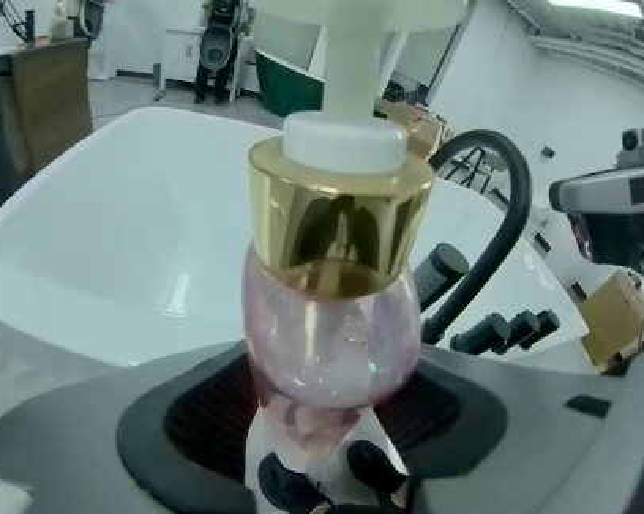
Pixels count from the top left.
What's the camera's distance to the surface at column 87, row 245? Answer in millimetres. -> Approximately 389 mm.
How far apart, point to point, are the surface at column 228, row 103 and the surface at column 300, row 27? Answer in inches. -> Approximately 56.2 in.
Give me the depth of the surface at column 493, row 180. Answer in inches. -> Approximately 127.8 in.
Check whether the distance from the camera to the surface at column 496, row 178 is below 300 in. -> Yes.
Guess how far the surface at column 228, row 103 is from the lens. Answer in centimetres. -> Approximately 233.8 cm.
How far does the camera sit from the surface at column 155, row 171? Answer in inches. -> Approximately 25.0 in.
